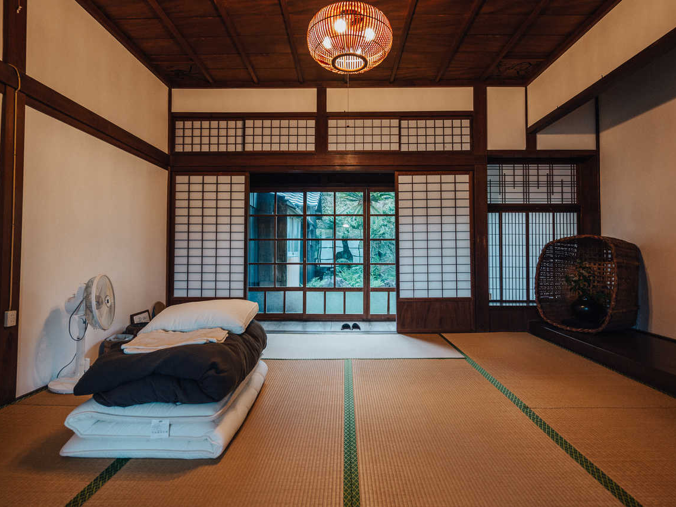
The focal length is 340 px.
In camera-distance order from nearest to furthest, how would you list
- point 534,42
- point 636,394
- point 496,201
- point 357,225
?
point 636,394 < point 534,42 < point 496,201 < point 357,225

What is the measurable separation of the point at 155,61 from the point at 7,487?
4191 mm

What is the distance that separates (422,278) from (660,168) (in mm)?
2736

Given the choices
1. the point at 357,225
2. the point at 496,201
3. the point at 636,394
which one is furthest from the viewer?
the point at 357,225

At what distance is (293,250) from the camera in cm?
550

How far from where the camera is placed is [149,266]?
4132mm

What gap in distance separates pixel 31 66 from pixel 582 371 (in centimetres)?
495

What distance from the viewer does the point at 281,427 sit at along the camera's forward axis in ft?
6.62

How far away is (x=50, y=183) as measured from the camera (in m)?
2.72

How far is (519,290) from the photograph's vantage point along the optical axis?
4541mm

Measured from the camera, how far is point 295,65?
13.4 ft

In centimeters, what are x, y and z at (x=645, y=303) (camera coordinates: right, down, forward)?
(335, 54, 359)

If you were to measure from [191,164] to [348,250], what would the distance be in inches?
100

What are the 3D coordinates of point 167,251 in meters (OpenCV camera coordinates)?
(-2.24, -0.03, 4.59)

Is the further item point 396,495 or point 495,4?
point 495,4

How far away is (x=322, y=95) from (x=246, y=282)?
2.67 metres

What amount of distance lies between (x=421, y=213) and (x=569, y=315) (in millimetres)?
2285

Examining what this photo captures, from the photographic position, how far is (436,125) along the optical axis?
4.50 meters

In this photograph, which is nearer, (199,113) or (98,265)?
(98,265)

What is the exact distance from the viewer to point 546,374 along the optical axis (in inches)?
111

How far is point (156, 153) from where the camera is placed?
4.27 m

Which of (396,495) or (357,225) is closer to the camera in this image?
(396,495)

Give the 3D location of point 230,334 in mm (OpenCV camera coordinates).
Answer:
(-726, 548, 2350)
